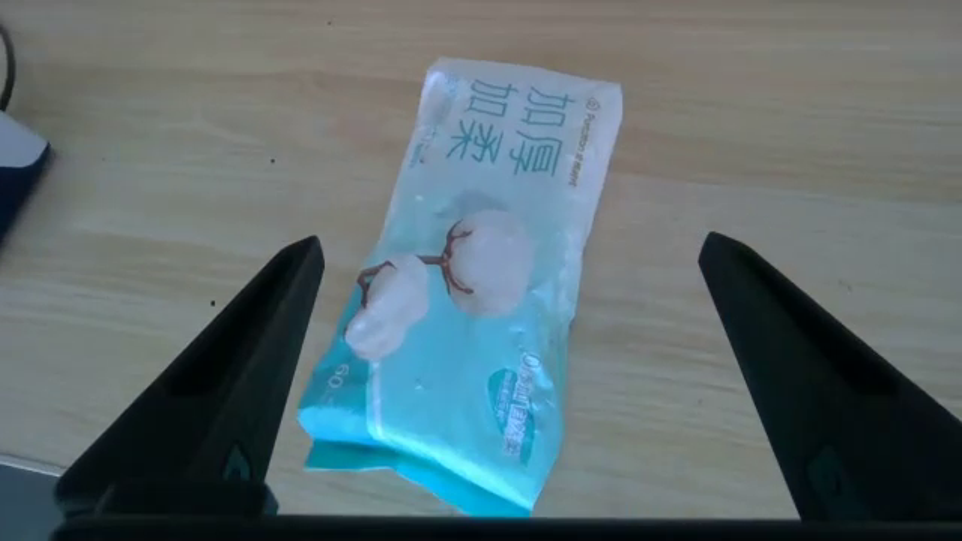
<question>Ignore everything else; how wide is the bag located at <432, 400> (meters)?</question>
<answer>0.093</answer>
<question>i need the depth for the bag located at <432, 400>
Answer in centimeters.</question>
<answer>19.2</answer>
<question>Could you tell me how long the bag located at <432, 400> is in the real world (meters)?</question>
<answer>0.209</answer>
